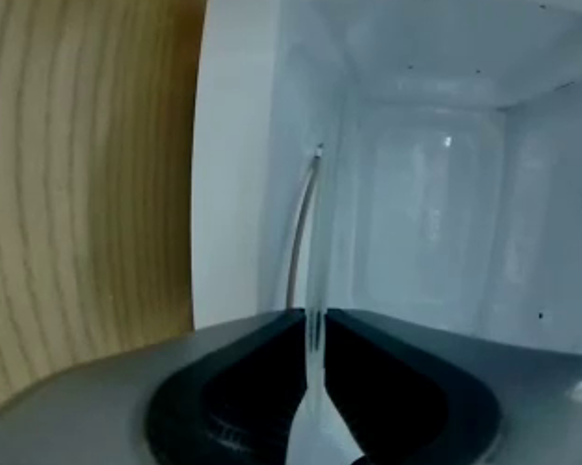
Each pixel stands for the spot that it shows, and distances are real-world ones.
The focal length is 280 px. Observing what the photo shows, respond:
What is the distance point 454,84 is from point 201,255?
0.850 feet

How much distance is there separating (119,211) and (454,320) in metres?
0.371

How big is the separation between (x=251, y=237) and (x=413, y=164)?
0.264 m

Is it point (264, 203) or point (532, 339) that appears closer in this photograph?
point (264, 203)

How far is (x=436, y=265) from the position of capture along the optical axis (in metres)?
0.316

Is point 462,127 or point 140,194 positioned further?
point 462,127

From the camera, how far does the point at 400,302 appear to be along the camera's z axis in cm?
34.1

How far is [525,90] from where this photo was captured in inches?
6.75

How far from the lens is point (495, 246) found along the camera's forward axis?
0.275 m

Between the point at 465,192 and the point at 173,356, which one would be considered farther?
the point at 465,192

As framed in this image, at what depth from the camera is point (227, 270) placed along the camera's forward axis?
0.097 meters

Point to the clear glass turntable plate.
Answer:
[309, 246]

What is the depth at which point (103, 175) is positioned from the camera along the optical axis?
8.2cm

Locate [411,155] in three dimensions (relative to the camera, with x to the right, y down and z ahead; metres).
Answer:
(0.137, -0.084, 0.291)

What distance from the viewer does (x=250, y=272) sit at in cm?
9.5

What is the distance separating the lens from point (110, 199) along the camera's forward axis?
87 millimetres

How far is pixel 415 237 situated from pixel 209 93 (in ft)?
0.970

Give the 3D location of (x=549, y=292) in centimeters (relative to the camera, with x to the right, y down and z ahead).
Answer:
(22.0, 6.3, 19.2)
